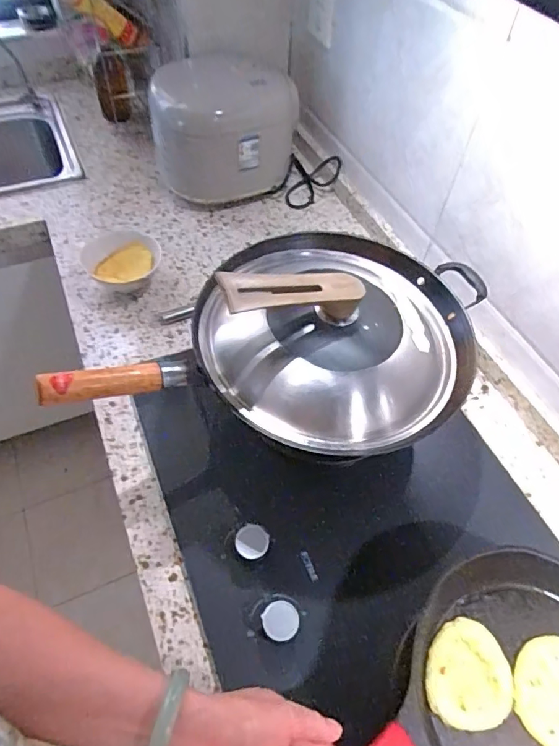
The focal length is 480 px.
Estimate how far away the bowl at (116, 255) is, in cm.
86.2
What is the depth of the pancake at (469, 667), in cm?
45.7
